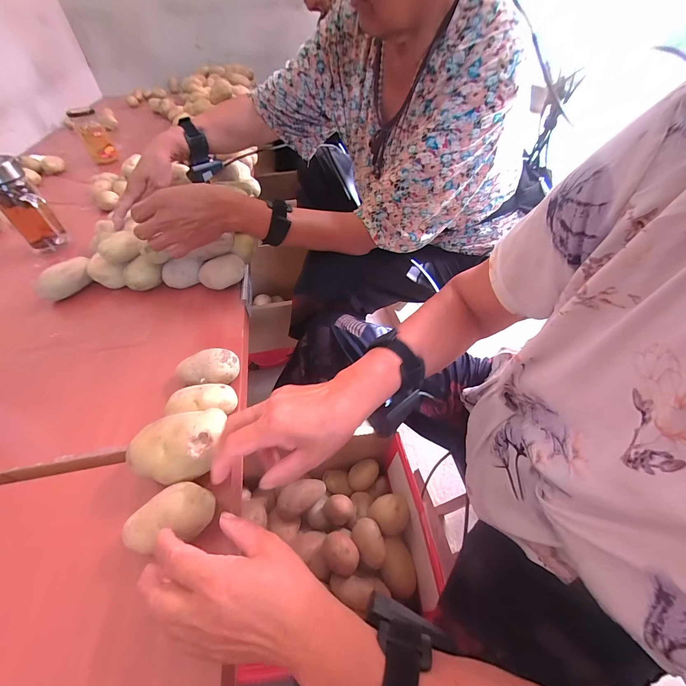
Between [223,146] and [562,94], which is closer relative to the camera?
[562,94]

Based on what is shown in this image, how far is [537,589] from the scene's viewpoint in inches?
12.07

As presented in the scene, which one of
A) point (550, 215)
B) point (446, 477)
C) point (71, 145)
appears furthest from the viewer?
point (71, 145)

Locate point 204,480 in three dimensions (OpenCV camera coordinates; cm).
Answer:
(-13.3, 13.2, 30.2)

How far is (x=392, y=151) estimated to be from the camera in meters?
0.51

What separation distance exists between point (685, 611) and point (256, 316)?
0.73m

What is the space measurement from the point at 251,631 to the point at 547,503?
248 mm

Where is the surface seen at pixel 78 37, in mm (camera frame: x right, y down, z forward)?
(-1212, -1403, 1441)

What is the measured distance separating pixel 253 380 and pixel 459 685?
779mm

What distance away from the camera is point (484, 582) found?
347mm

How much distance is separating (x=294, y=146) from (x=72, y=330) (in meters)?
0.53

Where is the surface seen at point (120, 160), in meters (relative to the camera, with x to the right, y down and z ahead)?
(-0.683, -0.560, 0.963)

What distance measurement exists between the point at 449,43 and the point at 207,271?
1.524 feet

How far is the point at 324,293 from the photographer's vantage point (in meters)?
0.57

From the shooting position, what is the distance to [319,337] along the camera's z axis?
54.3 cm

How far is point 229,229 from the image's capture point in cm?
44.5

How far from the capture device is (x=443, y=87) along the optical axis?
0.41 m

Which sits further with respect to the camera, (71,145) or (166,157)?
(71,145)

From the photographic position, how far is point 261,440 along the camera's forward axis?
0.814 feet

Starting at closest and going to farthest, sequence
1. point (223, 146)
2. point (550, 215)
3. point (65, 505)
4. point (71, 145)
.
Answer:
point (550, 215)
point (65, 505)
point (223, 146)
point (71, 145)

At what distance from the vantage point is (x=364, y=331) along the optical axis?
534 mm

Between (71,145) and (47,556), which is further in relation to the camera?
(71,145)
